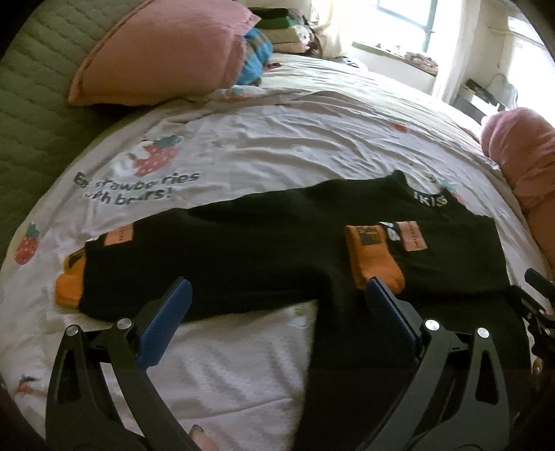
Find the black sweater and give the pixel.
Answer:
(x=264, y=239)
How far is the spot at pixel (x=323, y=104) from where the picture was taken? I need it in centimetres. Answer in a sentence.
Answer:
It's roughly 46.9 cm from the lens.
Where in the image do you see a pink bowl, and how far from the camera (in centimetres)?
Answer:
I'd need a view that shows the pink bowl, and this one doesn't.
